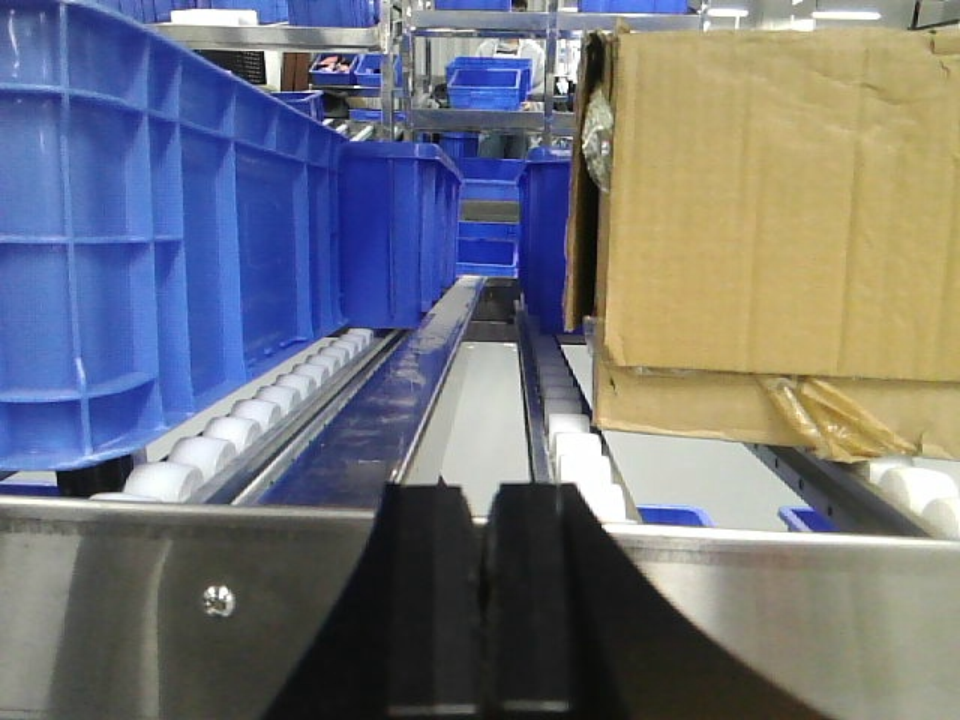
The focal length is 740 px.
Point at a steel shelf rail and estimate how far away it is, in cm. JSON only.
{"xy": [152, 602], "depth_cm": 21.3}
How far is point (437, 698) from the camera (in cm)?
7.1
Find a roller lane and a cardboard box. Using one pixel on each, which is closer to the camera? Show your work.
Roller lane: pixel (257, 413), depth: about 38.3 cm
Cardboard box: pixel (765, 210), depth: about 32.3 cm
Compare the depths: 32.3 < 38.3
Closer: cardboard box
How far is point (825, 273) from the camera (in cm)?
33.3
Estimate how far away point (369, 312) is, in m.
0.696
